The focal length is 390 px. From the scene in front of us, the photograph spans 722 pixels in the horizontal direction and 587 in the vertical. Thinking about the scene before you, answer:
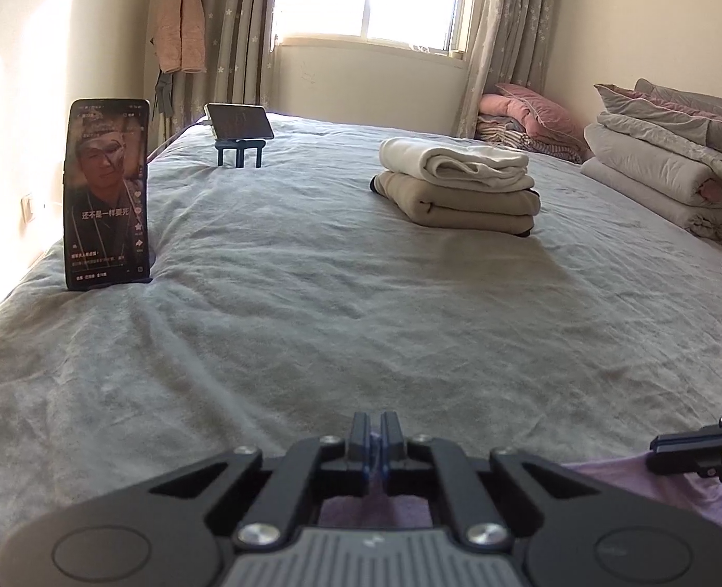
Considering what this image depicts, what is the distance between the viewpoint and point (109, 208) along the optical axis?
0.270 metres

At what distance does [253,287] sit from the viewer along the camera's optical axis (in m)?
0.286

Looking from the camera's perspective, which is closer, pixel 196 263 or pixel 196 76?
pixel 196 263

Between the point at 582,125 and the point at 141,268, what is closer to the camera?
the point at 141,268

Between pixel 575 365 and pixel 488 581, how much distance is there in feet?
0.838

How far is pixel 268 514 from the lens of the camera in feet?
0.201

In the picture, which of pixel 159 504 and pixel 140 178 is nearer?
pixel 159 504

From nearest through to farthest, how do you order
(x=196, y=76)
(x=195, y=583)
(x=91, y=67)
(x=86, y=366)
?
(x=195, y=583), (x=86, y=366), (x=91, y=67), (x=196, y=76)

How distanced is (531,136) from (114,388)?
7.631 ft

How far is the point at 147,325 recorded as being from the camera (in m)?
0.222

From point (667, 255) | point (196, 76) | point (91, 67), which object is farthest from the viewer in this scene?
point (196, 76)

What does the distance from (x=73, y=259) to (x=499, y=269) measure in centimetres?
39.7

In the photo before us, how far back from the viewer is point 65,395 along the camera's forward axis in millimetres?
154

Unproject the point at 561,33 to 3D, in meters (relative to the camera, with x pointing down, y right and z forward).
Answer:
(-2.002, 1.459, 2.151)

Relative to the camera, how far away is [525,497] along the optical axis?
6.8 cm

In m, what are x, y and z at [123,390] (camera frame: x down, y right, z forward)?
(0.047, -0.125, 0.172)

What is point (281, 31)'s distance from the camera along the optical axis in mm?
2038

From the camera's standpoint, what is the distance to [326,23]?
2.137m

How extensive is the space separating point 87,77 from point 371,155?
1.449 metres

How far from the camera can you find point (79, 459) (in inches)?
4.93

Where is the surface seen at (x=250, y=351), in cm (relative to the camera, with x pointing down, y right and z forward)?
(3.3, -6.5, 22.1)

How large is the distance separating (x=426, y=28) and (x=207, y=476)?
3024 millimetres

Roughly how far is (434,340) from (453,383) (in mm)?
44
